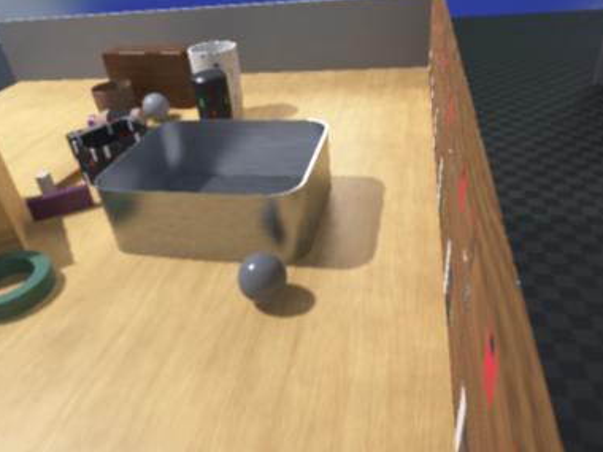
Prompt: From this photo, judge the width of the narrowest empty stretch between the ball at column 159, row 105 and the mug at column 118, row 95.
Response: ~3.2 cm

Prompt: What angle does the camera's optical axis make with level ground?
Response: ~33°

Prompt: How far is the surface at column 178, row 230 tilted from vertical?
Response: ~0°

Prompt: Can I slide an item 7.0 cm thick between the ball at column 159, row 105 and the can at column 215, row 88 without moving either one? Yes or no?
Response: yes

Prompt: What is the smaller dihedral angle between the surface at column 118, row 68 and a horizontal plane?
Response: ~90°

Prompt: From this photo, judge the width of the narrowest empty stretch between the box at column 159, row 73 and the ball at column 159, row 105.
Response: ~3.6 cm

